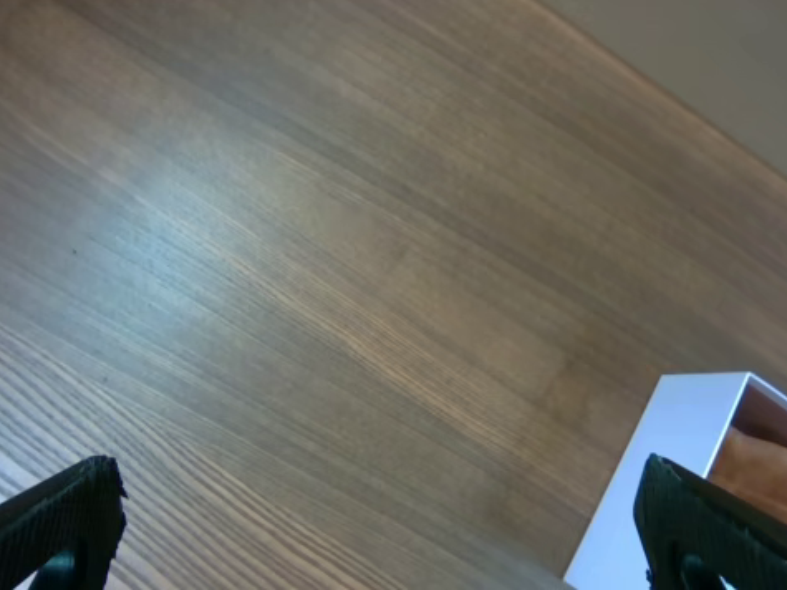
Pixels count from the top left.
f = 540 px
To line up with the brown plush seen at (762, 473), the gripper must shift right.
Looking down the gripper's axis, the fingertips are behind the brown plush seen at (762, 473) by 9in.
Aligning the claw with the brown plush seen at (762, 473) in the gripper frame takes 11in right and 8in down.
